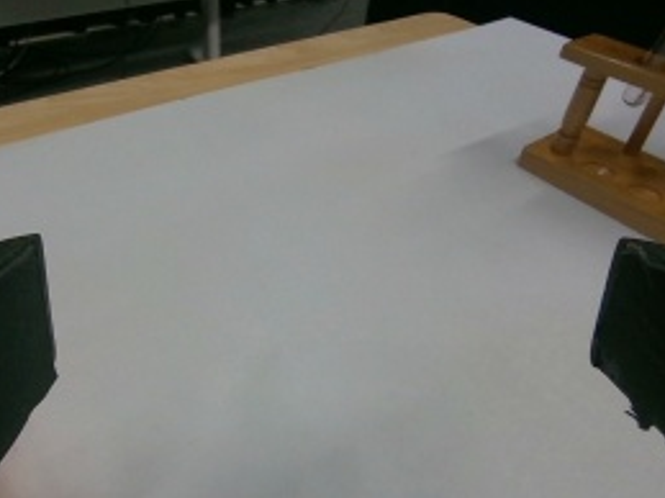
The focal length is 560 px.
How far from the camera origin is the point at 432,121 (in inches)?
17.00

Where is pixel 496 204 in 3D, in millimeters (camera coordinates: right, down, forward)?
(100, -28, 358)

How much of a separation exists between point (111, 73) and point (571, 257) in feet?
5.911

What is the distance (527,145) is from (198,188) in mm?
221

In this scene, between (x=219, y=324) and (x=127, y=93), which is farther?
(x=127, y=93)

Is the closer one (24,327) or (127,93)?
(24,327)

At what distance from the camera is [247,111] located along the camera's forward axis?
41.6 cm

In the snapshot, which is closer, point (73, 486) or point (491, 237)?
point (73, 486)

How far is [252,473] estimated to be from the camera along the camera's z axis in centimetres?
20.6

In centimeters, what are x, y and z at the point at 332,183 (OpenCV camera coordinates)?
(-0.1, -4.1, 35.5)

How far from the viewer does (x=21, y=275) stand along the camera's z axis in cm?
7.1

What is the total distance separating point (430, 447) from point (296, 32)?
2.174 m

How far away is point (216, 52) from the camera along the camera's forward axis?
1803mm

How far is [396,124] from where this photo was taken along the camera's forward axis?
16.60 inches

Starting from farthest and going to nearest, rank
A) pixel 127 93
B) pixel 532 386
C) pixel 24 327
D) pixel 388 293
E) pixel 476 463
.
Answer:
pixel 127 93 → pixel 388 293 → pixel 532 386 → pixel 476 463 → pixel 24 327

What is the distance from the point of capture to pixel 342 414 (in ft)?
0.757

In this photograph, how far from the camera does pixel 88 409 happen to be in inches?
8.49

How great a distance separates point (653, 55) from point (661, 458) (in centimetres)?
21.4

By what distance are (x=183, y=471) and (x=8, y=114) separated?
34.8 centimetres

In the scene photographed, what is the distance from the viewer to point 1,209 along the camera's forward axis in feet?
0.985

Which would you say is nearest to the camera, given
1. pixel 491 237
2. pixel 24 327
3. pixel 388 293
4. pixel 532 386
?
pixel 24 327

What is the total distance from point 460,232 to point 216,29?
164.6cm

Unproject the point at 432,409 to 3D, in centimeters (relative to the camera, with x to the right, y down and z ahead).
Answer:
(4.1, 6.6, 23.8)
